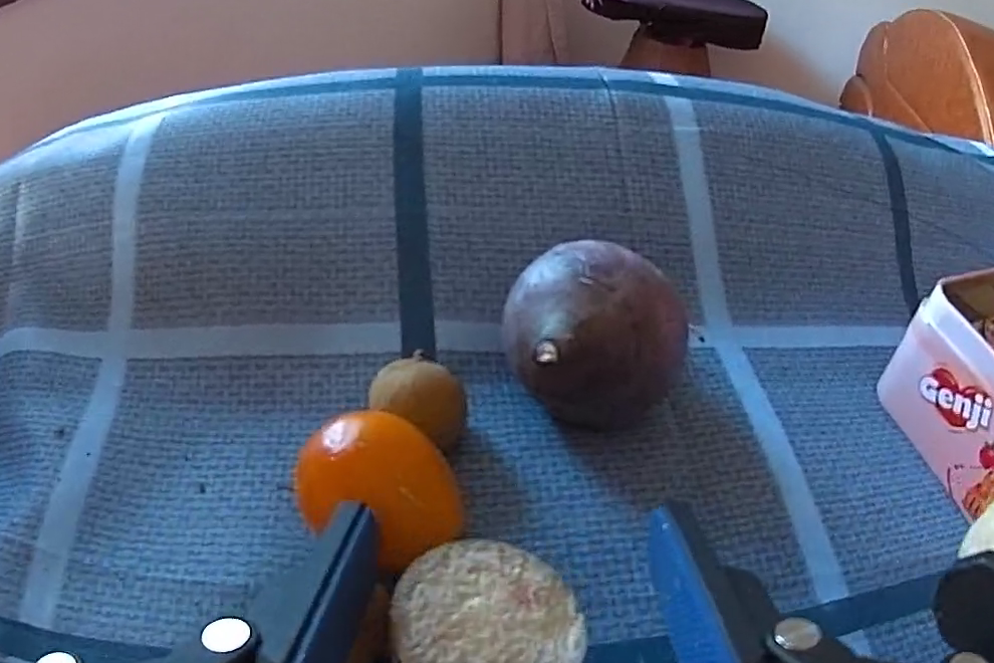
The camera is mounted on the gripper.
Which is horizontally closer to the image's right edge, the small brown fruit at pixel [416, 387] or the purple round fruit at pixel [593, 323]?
the purple round fruit
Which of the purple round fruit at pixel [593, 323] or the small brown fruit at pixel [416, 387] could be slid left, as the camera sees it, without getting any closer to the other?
the small brown fruit
